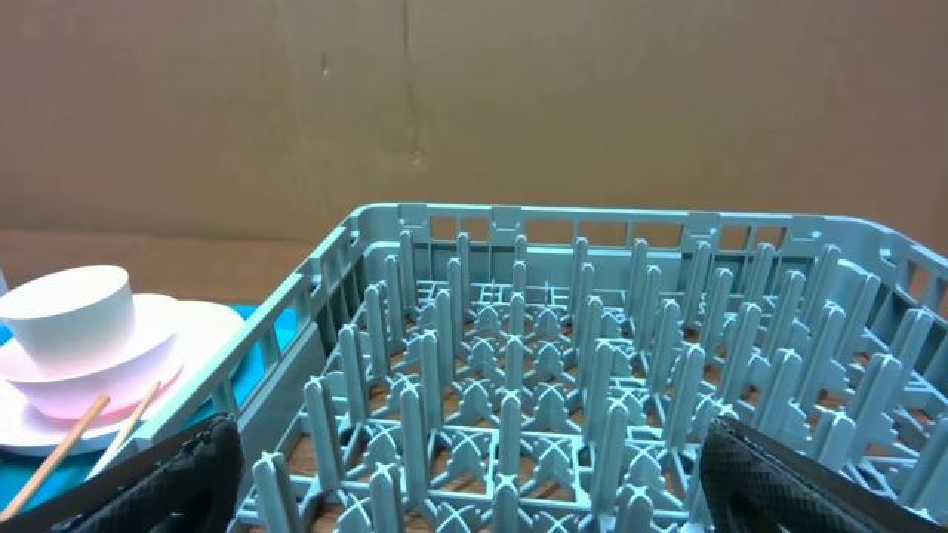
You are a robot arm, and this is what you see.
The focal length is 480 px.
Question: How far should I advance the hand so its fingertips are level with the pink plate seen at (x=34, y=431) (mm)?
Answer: 164 mm

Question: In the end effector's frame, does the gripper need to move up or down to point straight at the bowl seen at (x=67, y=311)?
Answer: down

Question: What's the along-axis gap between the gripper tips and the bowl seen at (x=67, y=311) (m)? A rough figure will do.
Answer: 0.20 m

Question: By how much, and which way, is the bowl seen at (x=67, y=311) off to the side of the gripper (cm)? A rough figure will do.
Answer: 27 cm to the left

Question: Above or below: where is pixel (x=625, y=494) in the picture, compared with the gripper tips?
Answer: below

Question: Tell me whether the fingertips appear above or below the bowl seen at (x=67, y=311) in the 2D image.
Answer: below

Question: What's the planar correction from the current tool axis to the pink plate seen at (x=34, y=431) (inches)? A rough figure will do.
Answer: 11 in to the left / 6 in down

